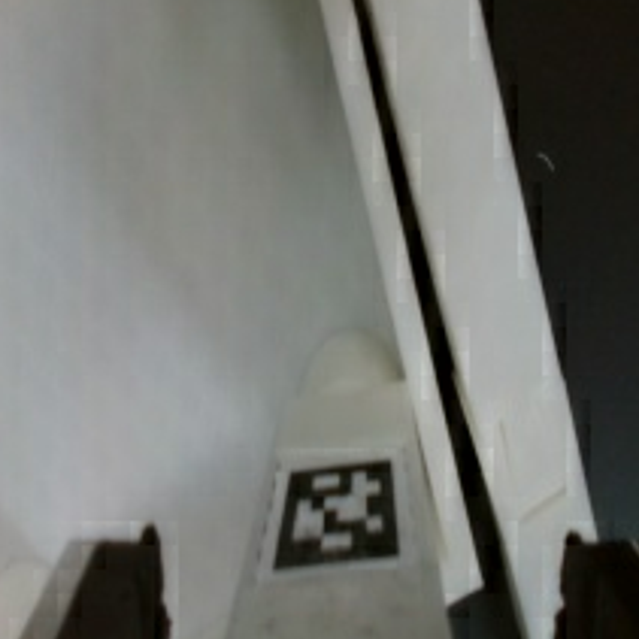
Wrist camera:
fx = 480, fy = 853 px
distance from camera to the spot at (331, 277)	137mm.
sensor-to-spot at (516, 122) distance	127mm.
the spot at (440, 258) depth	109mm.
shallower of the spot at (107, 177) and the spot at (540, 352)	The spot at (540, 352).
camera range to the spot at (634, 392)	135mm.
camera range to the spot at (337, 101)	130mm.
